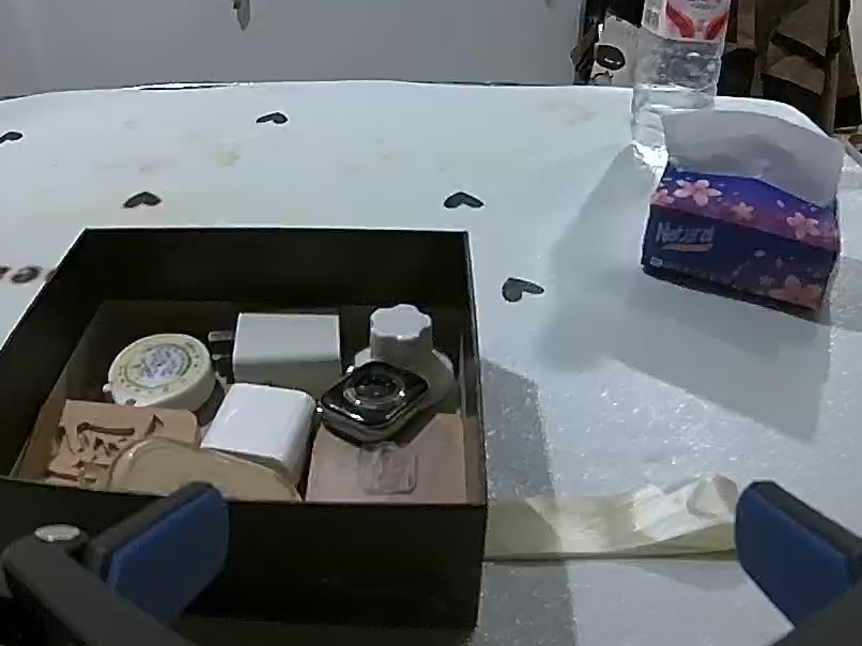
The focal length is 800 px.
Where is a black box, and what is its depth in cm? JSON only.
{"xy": [378, 566], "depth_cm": 24.6}
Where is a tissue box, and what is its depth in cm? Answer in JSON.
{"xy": [752, 237], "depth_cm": 44.3}
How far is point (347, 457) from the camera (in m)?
0.316
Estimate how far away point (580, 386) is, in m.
0.389
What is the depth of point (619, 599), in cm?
28.4
